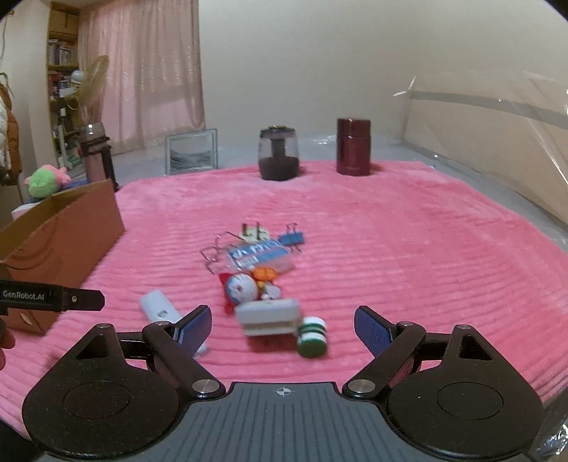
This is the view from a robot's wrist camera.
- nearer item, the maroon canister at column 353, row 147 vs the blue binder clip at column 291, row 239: the blue binder clip
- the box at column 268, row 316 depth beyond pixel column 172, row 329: 6.2 in
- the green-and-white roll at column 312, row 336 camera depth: 9.7 in
